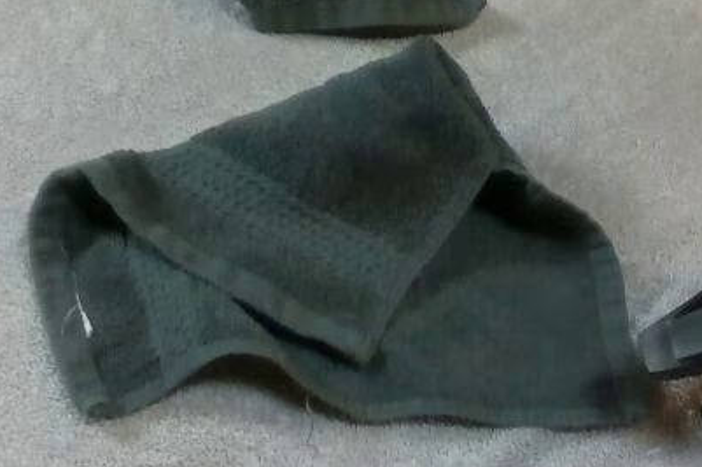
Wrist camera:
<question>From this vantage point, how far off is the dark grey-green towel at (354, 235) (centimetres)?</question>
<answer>It's roughly 48.3 cm from the lens.</answer>
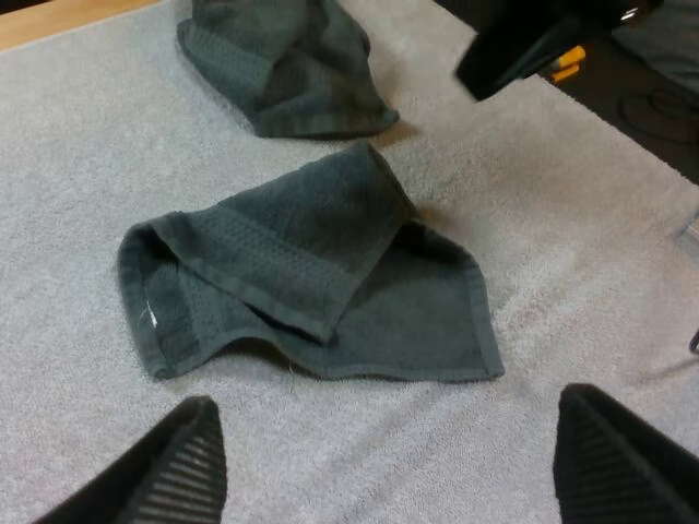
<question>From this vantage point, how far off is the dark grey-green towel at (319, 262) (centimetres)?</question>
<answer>It's roughly 48.8 cm from the lens.</answer>
